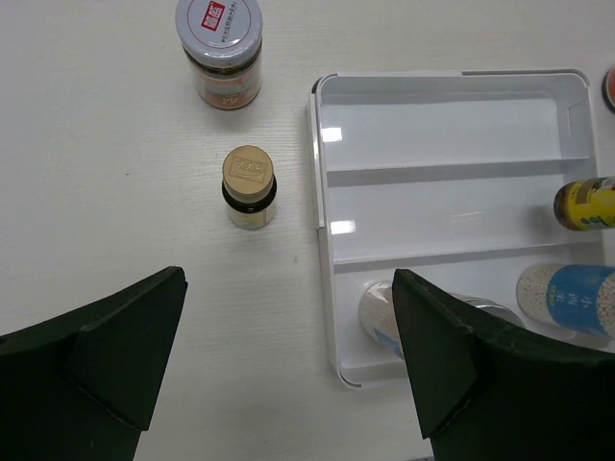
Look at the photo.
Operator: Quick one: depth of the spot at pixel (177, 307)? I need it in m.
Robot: About 0.144 metres.
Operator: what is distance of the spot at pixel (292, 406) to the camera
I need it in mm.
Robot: Estimated at 349 millimetres.
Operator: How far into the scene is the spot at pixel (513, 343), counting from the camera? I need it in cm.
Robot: It's about 7.4 centimetres away.
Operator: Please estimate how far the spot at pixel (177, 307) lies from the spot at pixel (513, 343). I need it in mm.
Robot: They're about 113 millimetres apart.
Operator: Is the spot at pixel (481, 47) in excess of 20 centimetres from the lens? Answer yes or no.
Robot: Yes
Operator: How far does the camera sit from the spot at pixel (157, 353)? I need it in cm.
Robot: Roughly 12.4 centimetres.
